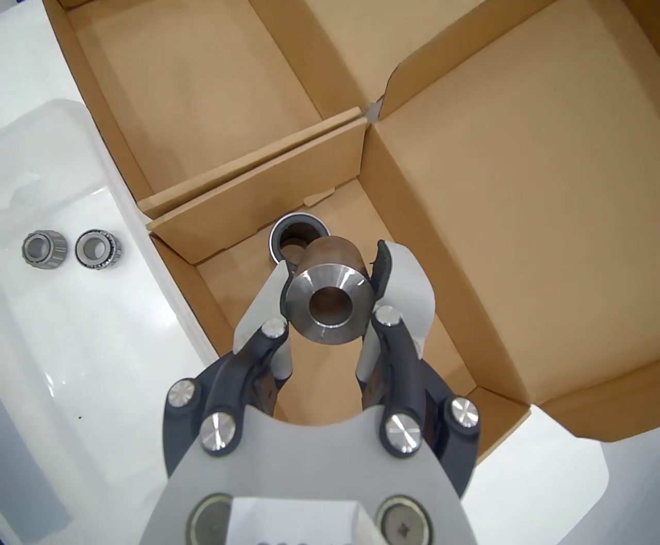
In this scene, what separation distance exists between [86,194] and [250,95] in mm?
198

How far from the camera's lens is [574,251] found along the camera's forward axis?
17.8cm

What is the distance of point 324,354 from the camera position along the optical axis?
25.7 cm

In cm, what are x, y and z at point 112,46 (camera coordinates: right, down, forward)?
(-23.4, -23.9, 24.6)

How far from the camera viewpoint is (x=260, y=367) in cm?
7.8

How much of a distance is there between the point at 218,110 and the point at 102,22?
18.0 cm

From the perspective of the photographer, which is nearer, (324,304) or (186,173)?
(324,304)

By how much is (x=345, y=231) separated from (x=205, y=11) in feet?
1.001

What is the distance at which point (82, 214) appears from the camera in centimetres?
23.5

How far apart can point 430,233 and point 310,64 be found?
211 mm

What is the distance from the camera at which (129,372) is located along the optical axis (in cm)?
23.0

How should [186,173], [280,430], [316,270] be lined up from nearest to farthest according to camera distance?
1. [280,430]
2. [316,270]
3. [186,173]

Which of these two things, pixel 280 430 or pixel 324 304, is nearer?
pixel 280 430

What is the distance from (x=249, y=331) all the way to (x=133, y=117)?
0.290 m

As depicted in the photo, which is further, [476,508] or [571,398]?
[476,508]

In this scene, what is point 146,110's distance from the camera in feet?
0.810

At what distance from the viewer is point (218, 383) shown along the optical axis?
2.70 inches

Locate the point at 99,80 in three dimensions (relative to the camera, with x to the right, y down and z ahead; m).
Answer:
(-0.240, -0.196, 0.242)

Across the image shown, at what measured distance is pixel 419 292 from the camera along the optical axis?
9.4cm

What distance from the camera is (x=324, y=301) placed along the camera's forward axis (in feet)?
0.345

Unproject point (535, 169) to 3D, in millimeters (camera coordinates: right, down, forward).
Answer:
(162, -70, 177)

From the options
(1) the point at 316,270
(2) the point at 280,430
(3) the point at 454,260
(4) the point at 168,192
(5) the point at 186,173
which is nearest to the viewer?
(2) the point at 280,430

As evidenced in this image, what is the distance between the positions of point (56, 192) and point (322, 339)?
31.1cm
